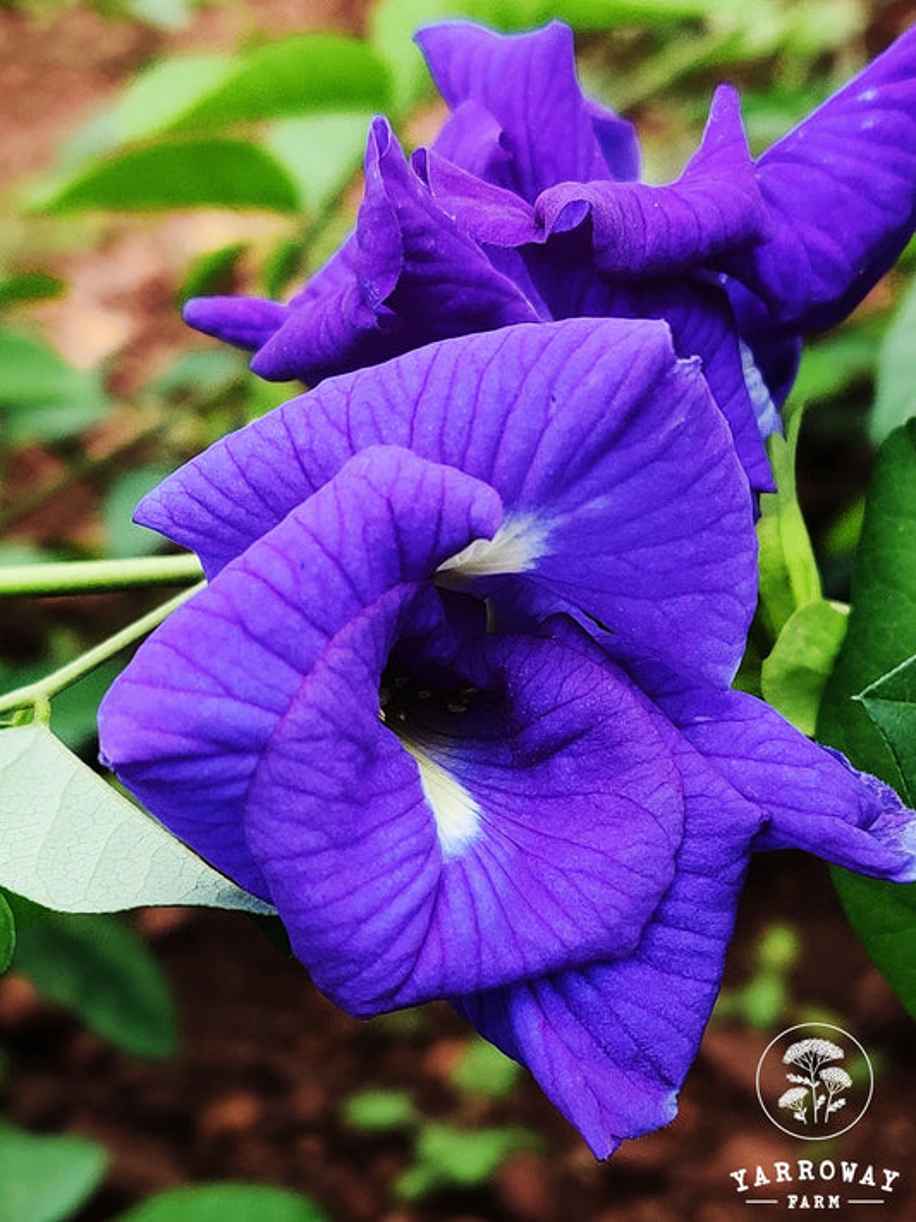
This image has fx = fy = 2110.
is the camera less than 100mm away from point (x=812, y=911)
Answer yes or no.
No.
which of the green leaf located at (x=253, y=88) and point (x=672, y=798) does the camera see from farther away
The green leaf located at (x=253, y=88).
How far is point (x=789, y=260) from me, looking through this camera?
~173mm.
